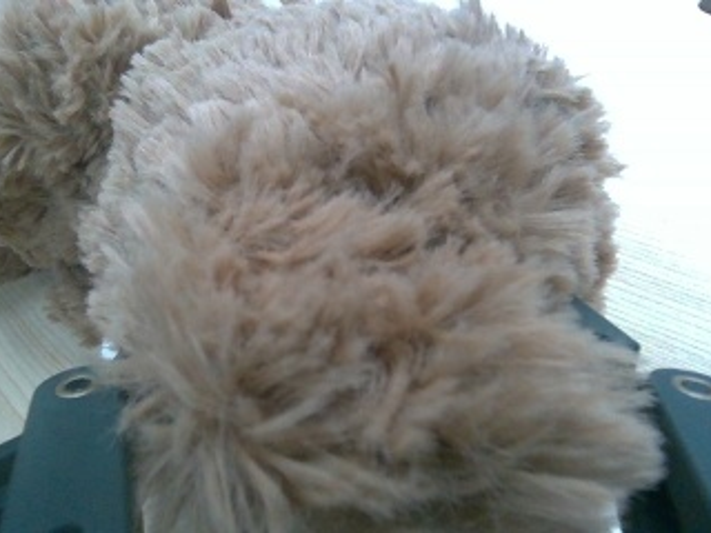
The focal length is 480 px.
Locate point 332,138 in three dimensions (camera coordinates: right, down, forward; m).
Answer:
(-0.004, -0.020, 0.077)

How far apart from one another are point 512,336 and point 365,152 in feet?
0.114

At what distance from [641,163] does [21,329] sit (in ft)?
0.935

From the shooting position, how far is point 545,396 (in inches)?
2.46

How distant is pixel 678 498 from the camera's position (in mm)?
64

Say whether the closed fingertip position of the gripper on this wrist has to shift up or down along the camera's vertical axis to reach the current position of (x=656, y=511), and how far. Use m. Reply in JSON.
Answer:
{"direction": "down", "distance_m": 0.026}

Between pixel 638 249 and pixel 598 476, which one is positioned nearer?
pixel 598 476

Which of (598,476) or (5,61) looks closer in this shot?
(598,476)

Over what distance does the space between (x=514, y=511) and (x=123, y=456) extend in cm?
4.9

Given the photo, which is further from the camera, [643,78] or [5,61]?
[643,78]

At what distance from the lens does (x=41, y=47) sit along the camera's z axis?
141mm

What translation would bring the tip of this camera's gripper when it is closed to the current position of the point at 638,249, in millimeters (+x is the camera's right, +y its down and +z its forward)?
(108, -13, 79)

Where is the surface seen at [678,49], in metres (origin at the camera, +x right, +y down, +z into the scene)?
(0.178, -0.121, 0.284)

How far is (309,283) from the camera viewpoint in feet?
0.216

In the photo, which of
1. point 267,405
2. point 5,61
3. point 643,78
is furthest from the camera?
point 643,78

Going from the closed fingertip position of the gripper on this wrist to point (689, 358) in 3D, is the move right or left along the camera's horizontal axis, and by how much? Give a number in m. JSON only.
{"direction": "right", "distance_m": 0.104}

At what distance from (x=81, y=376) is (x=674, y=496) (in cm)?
8.6

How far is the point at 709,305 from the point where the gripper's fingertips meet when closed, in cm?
13.2

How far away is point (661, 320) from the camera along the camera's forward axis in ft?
0.554

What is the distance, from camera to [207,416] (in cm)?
6.0

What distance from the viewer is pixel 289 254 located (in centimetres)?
6.8

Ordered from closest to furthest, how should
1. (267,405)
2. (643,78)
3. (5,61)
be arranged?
(267,405)
(5,61)
(643,78)

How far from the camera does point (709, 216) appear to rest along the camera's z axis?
0.198 metres

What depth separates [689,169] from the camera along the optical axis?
8.57 inches

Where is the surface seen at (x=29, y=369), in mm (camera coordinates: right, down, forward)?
(-133, 42, 185)

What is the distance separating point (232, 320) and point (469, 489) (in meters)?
0.036
